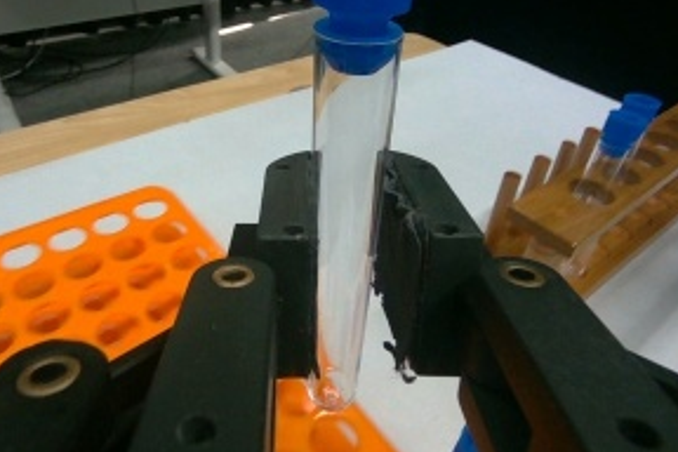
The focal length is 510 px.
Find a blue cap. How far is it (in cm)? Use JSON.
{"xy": [627, 125], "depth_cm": 23.5}
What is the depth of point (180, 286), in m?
0.239
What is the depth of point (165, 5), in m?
1.763
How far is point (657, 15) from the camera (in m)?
0.906
